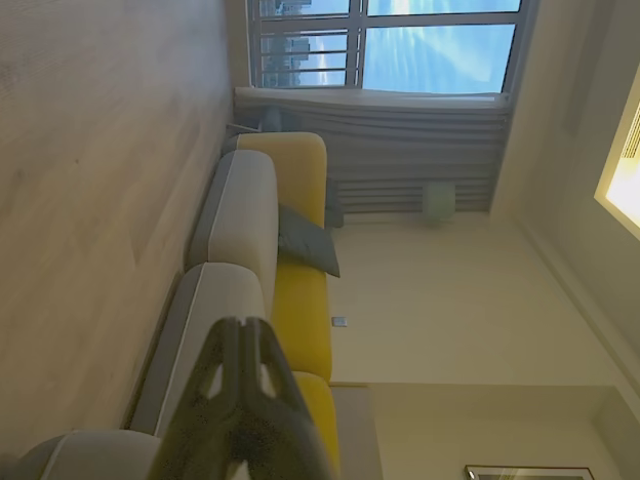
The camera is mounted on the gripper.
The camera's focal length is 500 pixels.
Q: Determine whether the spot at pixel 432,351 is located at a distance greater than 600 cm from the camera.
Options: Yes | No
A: No
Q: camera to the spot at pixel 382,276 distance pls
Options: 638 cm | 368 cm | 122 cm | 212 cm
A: 368 cm
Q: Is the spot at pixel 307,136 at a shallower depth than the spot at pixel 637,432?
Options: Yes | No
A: No
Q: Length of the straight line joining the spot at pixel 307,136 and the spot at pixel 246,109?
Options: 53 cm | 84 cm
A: 84 cm
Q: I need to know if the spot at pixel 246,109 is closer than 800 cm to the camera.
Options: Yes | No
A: Yes
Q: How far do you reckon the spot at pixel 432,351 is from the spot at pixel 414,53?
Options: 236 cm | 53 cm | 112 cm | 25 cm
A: 236 cm
